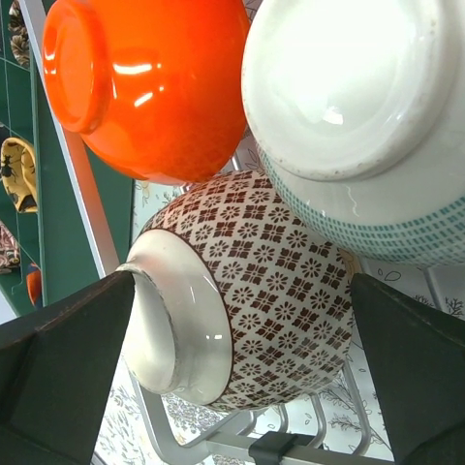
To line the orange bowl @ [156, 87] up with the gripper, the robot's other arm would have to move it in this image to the right.
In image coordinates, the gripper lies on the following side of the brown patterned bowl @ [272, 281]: left.
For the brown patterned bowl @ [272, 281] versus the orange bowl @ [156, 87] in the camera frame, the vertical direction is down.
